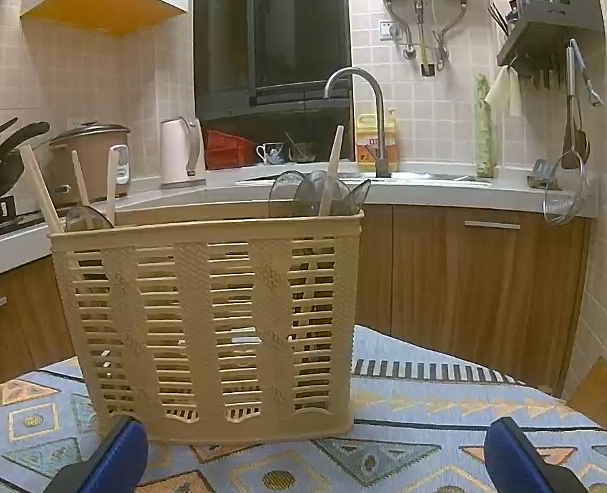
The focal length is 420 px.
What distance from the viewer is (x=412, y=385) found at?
12.30 inches

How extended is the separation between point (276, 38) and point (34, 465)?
69.23 inches

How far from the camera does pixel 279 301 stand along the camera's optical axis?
0.23 m

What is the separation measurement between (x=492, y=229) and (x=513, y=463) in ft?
3.13

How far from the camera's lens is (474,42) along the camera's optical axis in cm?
133.5

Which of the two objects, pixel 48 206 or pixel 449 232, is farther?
pixel 449 232

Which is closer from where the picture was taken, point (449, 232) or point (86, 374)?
point (86, 374)

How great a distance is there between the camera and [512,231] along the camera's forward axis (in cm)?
92.6

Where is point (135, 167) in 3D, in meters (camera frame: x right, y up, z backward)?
(-0.676, 0.337, -1.582)

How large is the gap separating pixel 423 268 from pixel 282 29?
121.7 cm

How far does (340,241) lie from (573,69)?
33.41 inches

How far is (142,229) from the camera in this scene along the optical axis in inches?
8.38

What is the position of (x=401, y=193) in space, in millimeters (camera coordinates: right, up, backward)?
(234, 132, -984)

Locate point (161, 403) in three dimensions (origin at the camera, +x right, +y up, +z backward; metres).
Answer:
(-0.092, -0.097, -0.241)

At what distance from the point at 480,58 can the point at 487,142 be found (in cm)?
33.2

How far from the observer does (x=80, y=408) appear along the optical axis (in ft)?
0.91

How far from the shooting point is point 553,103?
1.11 metres

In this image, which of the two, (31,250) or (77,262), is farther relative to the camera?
(31,250)

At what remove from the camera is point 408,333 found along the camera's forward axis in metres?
1.07

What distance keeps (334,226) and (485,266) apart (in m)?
0.87

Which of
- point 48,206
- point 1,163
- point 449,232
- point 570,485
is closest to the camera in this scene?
point 570,485

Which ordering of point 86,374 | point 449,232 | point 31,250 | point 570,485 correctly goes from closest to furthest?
point 570,485 → point 86,374 → point 31,250 → point 449,232

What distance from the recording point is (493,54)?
4.332ft
